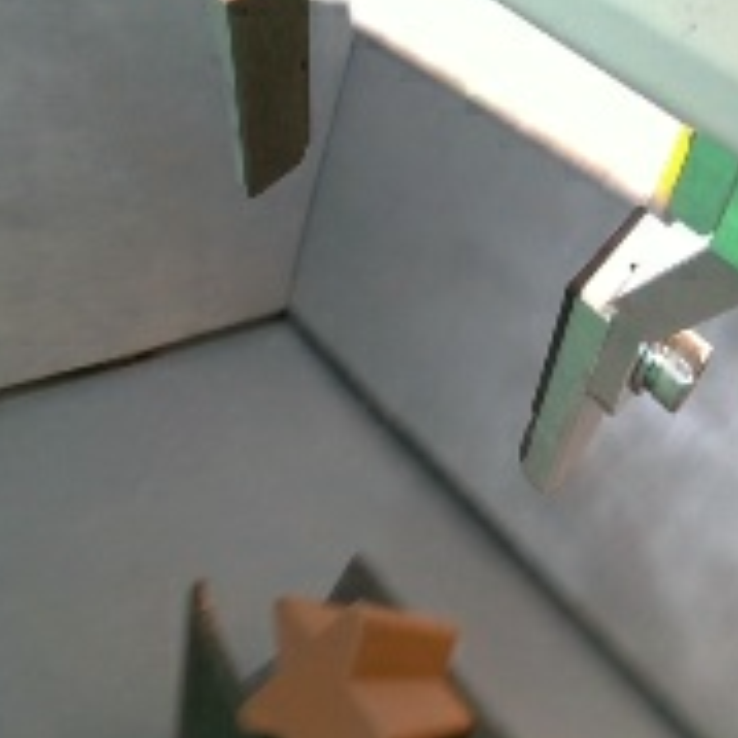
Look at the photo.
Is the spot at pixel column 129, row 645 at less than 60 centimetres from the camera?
yes
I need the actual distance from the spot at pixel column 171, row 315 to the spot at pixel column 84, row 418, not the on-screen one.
Straight line: 9.1 centimetres.
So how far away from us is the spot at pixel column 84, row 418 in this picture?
About 39.5 centimetres from the camera.
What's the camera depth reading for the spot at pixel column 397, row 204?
Its depth is about 53.1 centimetres.
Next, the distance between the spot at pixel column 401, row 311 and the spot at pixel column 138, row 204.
About 19.9 centimetres.
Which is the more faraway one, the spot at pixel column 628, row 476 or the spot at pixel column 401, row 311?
My answer is the spot at pixel column 401, row 311.
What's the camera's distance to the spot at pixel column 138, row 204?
Close to 45.3 centimetres.
